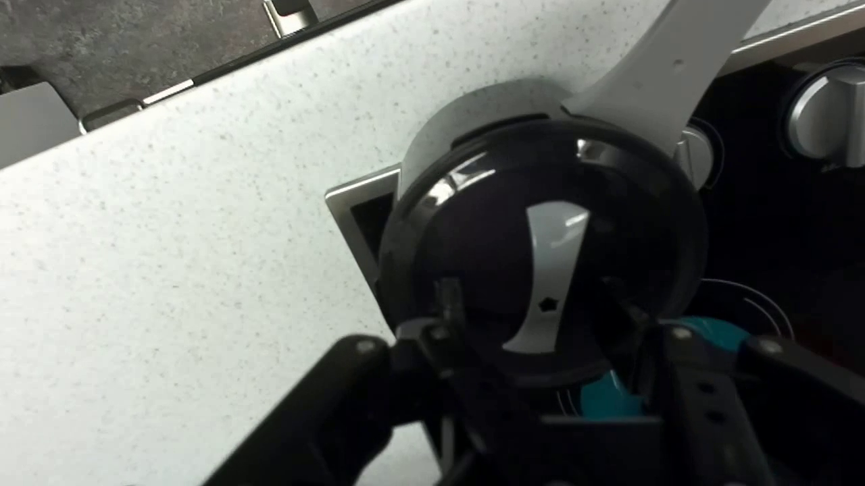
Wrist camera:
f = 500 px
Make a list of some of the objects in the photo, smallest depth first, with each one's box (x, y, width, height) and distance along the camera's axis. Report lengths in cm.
- black pot lid: [378, 119, 328, 267], 15.0 cm
- black stove: [326, 61, 539, 313], 26.2 cm

